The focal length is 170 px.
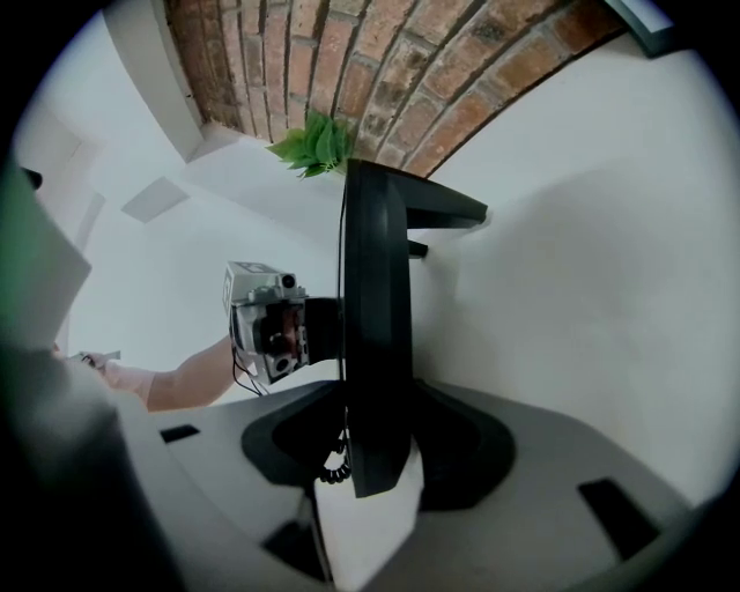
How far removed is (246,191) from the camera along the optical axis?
35.4 centimetres

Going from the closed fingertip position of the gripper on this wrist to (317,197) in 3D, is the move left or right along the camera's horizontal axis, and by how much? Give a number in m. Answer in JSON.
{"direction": "left", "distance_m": 0.145}

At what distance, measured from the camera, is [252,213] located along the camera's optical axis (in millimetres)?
381

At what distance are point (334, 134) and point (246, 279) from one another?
31.3cm

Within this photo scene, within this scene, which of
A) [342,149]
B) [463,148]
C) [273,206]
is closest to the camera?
[463,148]

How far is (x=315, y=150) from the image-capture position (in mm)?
266

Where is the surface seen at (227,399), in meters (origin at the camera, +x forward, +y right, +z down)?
(0.434, -0.504, 0.356)

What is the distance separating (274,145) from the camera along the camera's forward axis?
0.234 metres

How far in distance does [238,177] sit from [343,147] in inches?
11.97

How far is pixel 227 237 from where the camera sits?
1.484 ft

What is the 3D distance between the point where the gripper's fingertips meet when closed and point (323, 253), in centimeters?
38.5

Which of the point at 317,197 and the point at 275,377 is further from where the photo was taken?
the point at 317,197

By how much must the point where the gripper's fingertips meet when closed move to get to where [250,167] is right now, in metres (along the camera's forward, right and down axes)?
(0.245, -0.334, -0.403)

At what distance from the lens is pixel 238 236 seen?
0.463m

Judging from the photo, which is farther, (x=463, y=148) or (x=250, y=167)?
(x=250, y=167)

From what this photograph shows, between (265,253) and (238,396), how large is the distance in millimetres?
478

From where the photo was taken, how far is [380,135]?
275 mm

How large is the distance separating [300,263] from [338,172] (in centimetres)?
27.0

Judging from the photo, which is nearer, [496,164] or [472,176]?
[496,164]

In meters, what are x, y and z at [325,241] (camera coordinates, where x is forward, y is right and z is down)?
(0.424, -0.127, -0.138)

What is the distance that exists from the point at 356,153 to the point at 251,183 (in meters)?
0.286

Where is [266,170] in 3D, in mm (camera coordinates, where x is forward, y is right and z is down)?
(365, -292, -335)

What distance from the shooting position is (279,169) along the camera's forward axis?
1.230 ft

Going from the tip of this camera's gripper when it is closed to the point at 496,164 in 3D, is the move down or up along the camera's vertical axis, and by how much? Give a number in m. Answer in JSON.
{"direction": "up", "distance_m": 0.204}

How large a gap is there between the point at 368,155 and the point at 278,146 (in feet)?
0.637

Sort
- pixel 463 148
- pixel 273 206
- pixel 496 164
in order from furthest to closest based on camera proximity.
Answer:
pixel 273 206 → pixel 463 148 → pixel 496 164

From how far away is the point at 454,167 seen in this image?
24.2 centimetres
